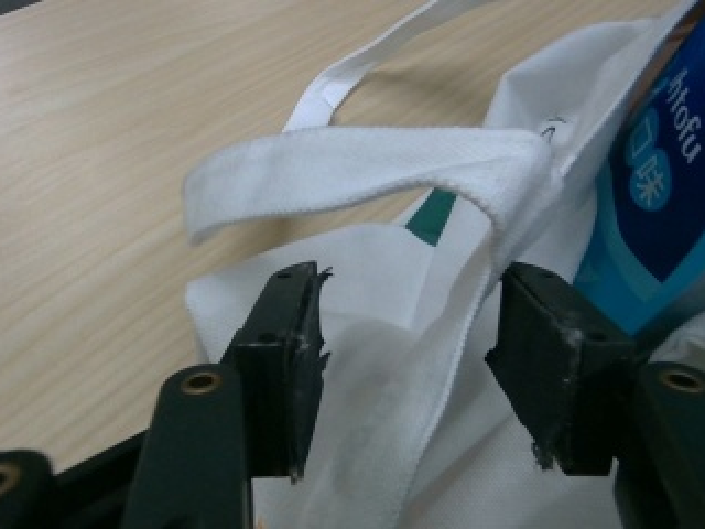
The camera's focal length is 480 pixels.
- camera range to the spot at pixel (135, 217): 245mm
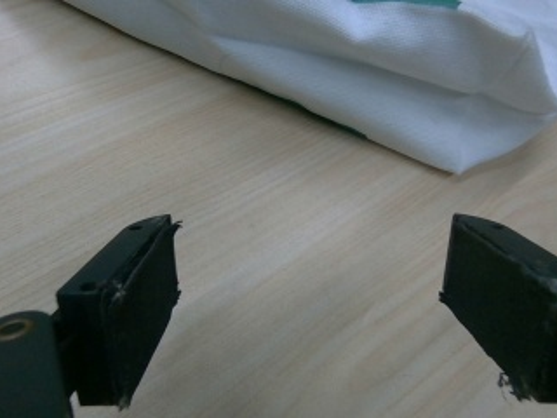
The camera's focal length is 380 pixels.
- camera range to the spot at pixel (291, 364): 118mm
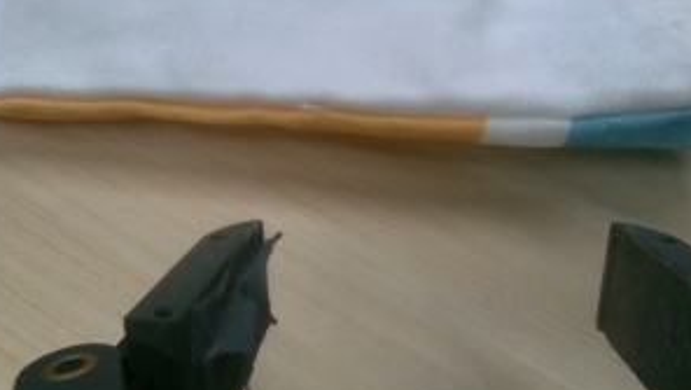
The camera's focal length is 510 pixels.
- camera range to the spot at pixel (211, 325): 77mm
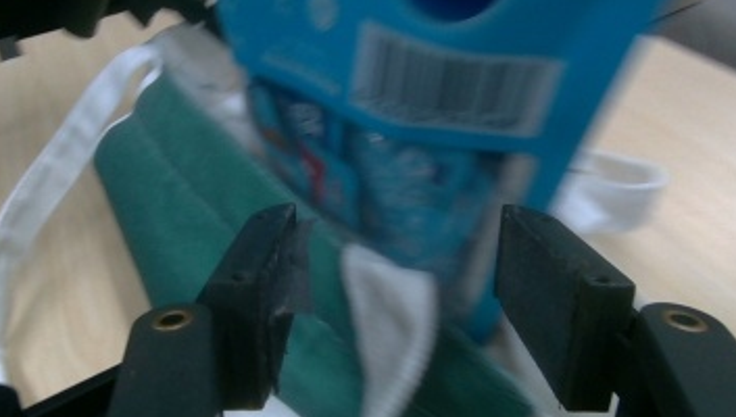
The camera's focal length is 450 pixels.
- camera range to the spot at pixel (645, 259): 282mm
